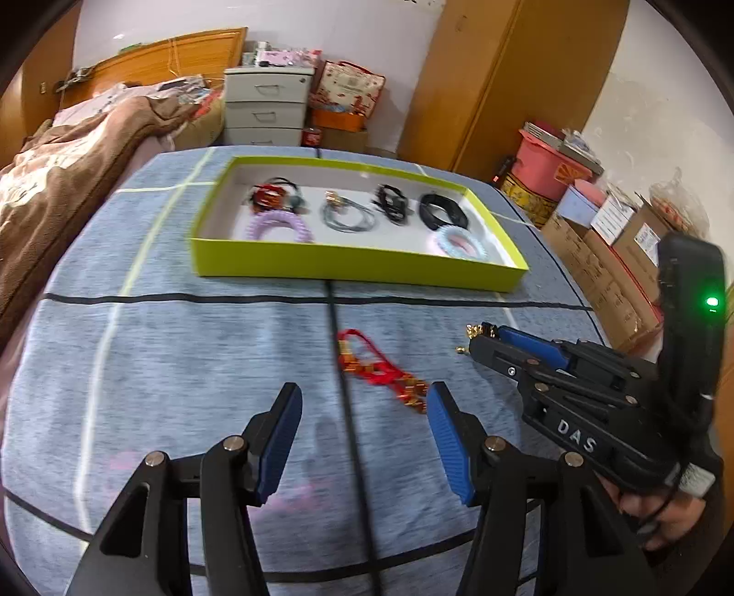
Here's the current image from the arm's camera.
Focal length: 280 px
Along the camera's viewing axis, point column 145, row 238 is 18.4 cm out.
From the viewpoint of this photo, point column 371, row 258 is 18.8 cm away.
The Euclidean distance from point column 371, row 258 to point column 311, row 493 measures 14.7 cm.
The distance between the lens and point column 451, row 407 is 9.8 cm.
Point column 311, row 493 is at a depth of 11.3 cm.
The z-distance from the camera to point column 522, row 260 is 23.1 cm.
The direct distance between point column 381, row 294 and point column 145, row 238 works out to 20.9 cm.
